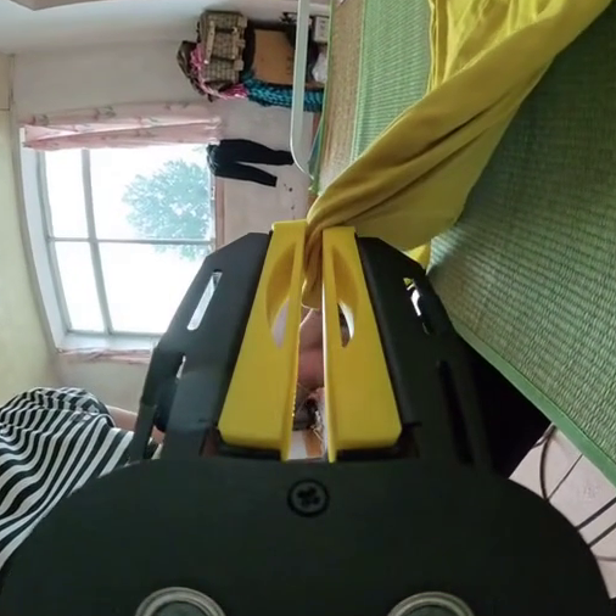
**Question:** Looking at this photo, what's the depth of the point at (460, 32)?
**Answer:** Approximately 0.28 meters.

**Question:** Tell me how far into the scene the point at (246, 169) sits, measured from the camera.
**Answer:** It's roughly 3.04 meters from the lens.

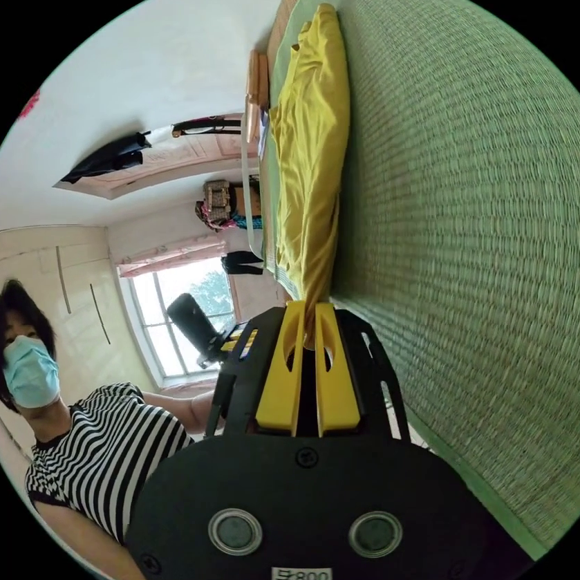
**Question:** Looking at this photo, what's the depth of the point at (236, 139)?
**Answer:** Approximately 1.46 meters.

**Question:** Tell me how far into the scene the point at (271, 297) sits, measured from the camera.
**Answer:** It's roughly 3.60 meters from the lens.

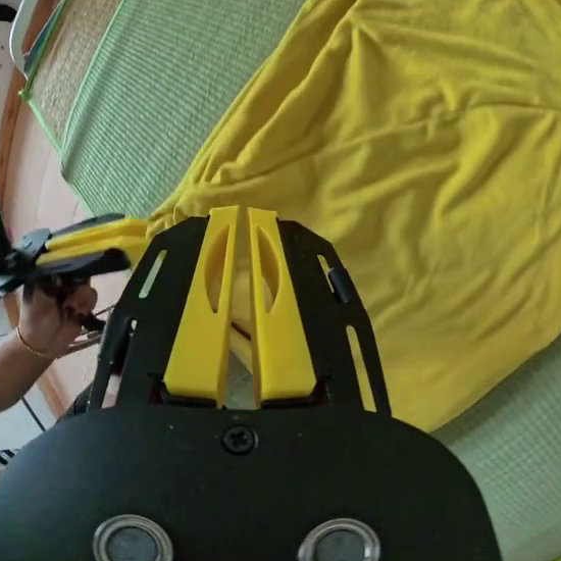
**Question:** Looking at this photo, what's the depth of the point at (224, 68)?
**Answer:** Approximately 0.26 meters.

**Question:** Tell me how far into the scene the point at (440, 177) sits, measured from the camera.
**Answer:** It's roughly 0.19 meters from the lens.

